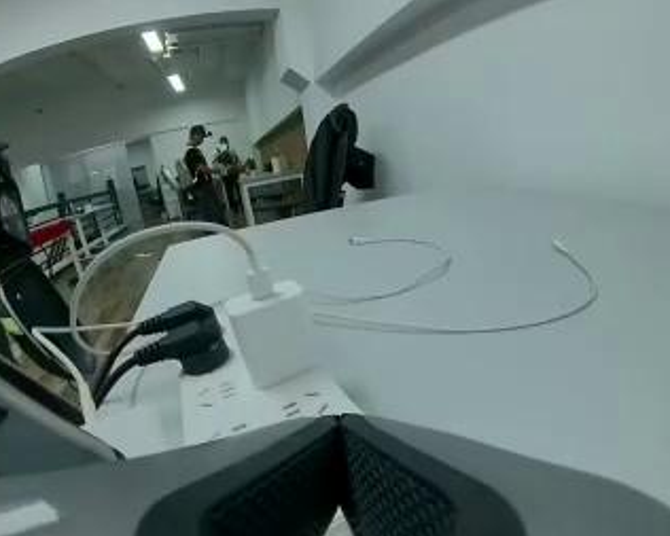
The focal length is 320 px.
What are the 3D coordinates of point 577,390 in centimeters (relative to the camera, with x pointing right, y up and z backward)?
(16.0, -8.3, -17.2)

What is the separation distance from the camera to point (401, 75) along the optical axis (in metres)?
1.534

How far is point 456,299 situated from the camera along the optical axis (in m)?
0.317

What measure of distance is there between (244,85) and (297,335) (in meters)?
5.798

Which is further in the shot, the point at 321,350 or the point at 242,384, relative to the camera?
the point at 321,350

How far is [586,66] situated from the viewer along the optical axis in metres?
0.655

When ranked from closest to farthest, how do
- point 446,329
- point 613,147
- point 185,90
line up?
1. point 446,329
2. point 613,147
3. point 185,90

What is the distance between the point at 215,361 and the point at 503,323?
0.789 ft

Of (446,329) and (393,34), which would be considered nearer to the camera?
(446,329)

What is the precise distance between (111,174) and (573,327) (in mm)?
6202

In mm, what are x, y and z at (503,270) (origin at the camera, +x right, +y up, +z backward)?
(209, -3, -366)

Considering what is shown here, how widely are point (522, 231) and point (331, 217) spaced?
48.9 cm

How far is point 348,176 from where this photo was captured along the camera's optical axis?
1.958m

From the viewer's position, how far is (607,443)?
13.0 centimetres

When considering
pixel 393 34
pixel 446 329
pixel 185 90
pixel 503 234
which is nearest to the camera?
pixel 446 329

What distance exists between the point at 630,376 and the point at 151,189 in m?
6.013

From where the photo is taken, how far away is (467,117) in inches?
46.58

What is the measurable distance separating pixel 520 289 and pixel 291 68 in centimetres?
265.9

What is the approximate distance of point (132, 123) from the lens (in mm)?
4510

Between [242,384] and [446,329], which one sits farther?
[446,329]

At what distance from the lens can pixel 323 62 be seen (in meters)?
2.086

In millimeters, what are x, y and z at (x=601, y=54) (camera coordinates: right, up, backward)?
(716, 580, -599)

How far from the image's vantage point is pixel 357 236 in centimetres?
60.8
